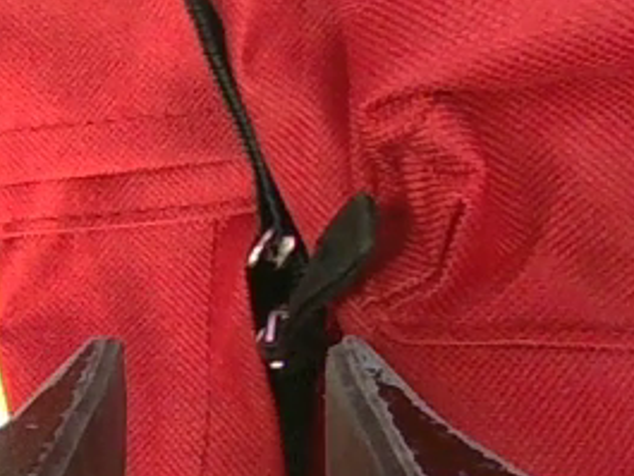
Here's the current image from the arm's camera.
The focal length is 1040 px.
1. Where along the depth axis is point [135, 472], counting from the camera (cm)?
18.2cm
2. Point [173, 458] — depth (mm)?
183mm
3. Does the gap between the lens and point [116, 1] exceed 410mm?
no
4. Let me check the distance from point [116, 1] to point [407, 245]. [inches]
2.8in
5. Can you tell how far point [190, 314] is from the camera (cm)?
18.9cm
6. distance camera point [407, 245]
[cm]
17.1cm
